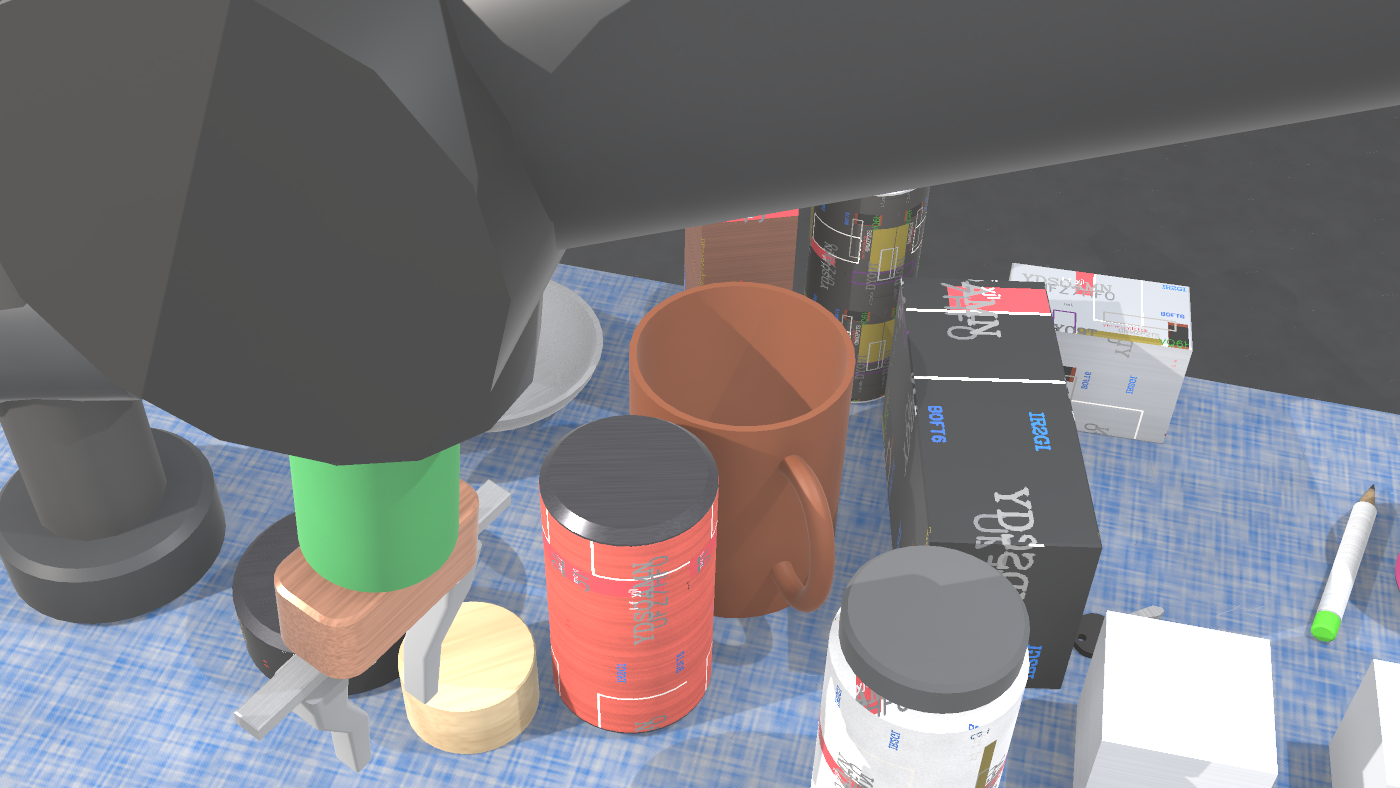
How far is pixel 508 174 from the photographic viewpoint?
0.25 m

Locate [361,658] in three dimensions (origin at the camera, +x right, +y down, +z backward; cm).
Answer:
(-8.8, 6.8, -39.9)

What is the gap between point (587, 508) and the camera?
0.55 m

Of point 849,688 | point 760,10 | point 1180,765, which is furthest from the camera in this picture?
point 1180,765

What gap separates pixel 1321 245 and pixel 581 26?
7.633 feet

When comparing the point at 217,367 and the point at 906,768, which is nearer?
the point at 217,367

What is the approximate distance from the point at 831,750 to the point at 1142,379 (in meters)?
0.28

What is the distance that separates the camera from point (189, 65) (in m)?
0.24

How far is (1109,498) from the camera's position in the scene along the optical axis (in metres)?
0.72

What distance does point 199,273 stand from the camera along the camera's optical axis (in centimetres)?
26.6

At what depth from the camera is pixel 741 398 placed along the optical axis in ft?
2.30

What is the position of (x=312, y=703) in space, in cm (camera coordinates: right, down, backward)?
(-10.2, 8.1, -40.4)

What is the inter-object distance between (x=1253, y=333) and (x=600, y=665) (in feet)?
5.94

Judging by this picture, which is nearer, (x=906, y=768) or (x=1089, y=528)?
(x=906, y=768)

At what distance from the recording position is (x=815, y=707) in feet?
2.08

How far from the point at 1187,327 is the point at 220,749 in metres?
0.47

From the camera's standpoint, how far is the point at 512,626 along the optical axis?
0.62 meters
